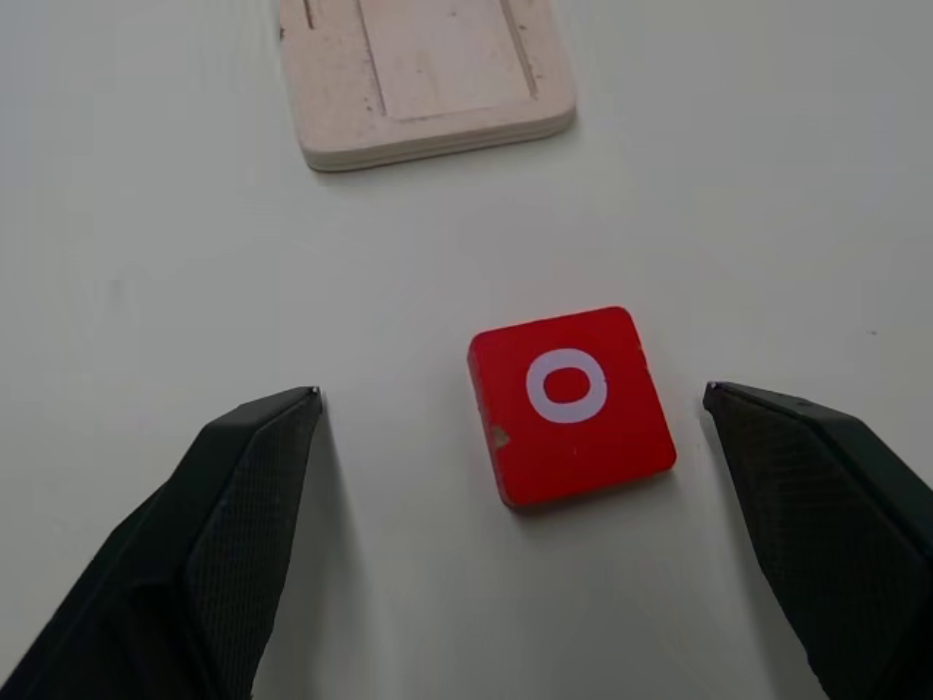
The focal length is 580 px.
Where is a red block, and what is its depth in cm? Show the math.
Position in the image: (575, 423)
Opposite edges: (549, 320), (592, 490)
Size in pixels = sqrt((592 - 549)^2 + (490 - 320)^2) = 175 px
Actual size: about 2.9 cm
Distance = focal length * actual size / size in pixels = 580 * 2.9 / 175 = 9.6 cm
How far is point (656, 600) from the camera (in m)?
0.099
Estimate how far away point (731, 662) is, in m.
0.096
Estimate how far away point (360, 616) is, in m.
0.096
